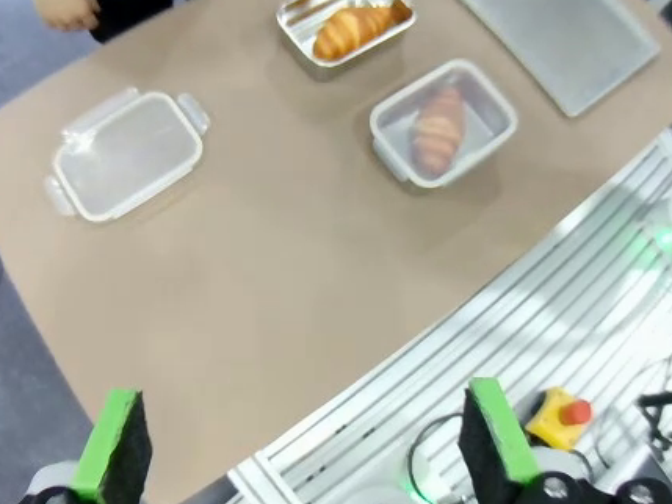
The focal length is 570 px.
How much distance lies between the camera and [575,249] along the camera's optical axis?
0.925 metres

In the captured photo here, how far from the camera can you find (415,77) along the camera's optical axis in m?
0.811

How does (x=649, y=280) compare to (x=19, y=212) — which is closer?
(x=19, y=212)

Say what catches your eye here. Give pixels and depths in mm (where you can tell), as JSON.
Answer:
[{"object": "lid", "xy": [129, 149], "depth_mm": 716}, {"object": "metal tray", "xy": [348, 14], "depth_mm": 767}, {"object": "clear container", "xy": [445, 124]}]

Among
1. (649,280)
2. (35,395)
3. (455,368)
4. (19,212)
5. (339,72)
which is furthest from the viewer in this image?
(35,395)

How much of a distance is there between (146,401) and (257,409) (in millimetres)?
135

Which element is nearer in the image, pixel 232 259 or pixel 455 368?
pixel 232 259

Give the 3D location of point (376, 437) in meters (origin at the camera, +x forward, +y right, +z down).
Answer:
(0.802, 0.061, 0.271)

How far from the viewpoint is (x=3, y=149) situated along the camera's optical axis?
0.700 m

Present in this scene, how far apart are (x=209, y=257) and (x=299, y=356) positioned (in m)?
0.167

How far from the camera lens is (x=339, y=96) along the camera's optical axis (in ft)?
2.574

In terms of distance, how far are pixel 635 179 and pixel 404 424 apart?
0.640m

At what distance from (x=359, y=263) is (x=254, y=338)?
0.163 meters

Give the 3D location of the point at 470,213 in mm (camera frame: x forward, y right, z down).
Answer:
(765, 185, -52)

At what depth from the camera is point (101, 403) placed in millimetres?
636

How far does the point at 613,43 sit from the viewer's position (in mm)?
892

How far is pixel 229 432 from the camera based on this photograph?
0.647 metres

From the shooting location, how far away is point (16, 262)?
0.664m
